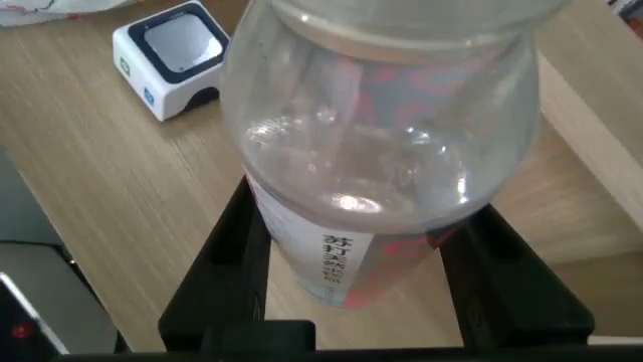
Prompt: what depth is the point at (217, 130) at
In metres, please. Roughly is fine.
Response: 0.41 m

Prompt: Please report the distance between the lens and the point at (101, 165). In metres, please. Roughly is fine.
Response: 0.34 m

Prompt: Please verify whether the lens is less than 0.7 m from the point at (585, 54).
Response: yep

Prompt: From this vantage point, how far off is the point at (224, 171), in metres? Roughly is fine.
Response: 0.39 m

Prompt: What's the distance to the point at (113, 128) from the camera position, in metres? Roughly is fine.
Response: 0.36 m

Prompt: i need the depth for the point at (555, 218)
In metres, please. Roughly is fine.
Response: 0.44 m

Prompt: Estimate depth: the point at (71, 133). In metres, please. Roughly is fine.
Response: 0.35 m

